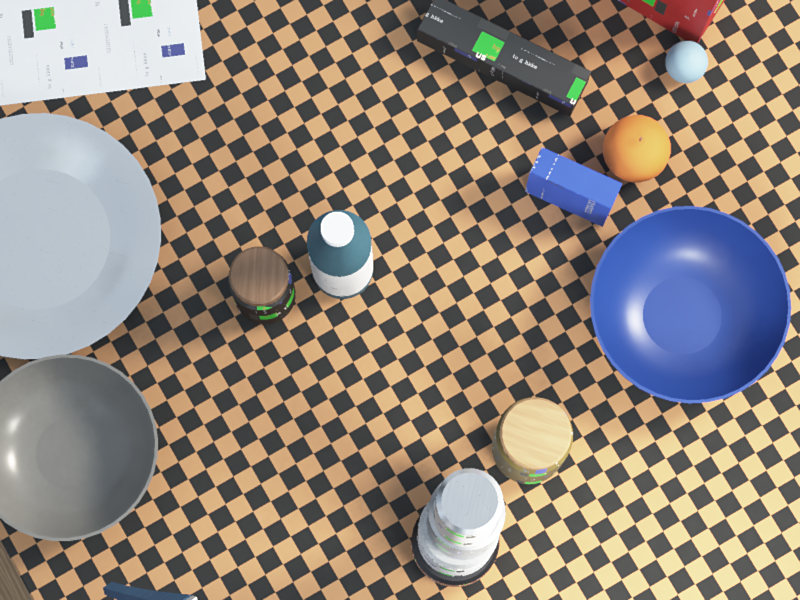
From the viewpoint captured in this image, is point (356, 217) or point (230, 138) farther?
point (230, 138)

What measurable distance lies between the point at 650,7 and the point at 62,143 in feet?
2.003

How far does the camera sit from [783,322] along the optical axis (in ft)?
6.592

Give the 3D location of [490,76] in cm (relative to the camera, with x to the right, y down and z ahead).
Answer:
(9.2, -22.8, 211.1)

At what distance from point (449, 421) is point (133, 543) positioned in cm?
33.2

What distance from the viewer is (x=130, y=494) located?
2.008 m

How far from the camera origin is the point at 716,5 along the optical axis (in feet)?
6.671

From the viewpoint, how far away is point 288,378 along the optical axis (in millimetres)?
2055

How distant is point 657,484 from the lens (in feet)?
6.676

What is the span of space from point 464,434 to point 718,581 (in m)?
0.286

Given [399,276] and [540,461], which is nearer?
[540,461]

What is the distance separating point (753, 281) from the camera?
2049 mm

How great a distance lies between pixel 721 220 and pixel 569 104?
191 mm

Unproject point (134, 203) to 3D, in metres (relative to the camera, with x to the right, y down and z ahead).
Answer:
(-0.266, -0.097, 2.075)

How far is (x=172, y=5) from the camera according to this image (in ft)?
6.987

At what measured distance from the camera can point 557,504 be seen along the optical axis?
203.1 cm

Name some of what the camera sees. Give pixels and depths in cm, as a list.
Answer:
- bowl (690,304): 206.5 cm
- box (572,186): 201.1 cm

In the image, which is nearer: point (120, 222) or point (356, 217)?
point (356, 217)
